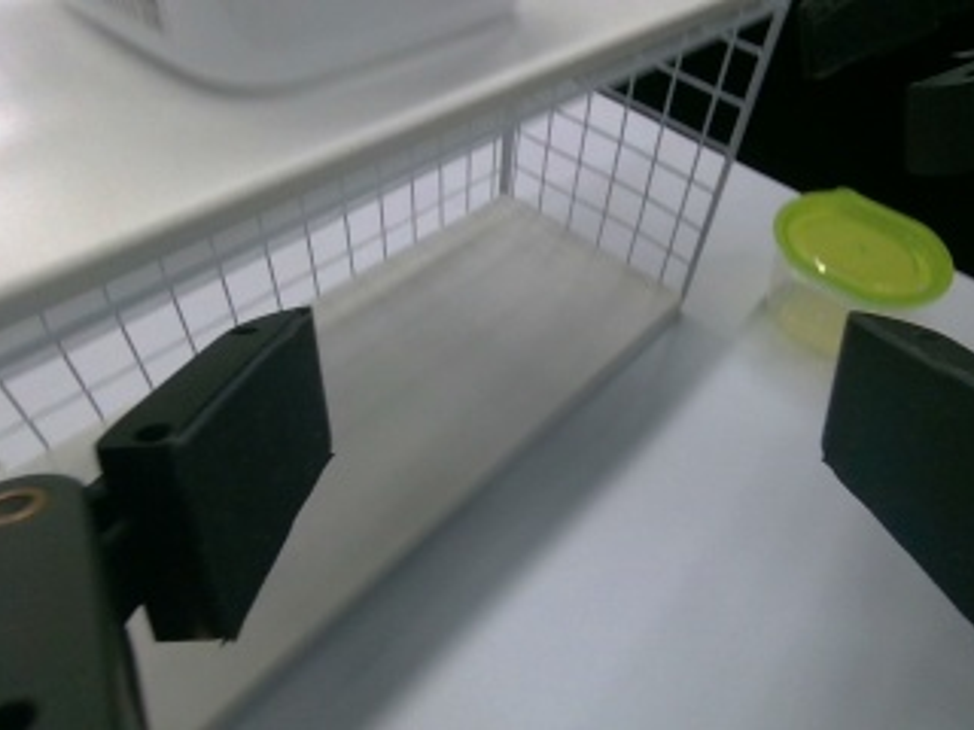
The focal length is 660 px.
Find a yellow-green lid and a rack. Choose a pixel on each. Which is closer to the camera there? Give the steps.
Yellow-green lid: at (856, 247), depth ≈ 39.0 cm
Rack: at (467, 193), depth ≈ 45.9 cm
Depths: 39.0 < 45.9
Closer: yellow-green lid
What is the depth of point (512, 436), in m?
0.330
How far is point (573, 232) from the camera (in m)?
0.452
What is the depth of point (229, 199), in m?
0.133
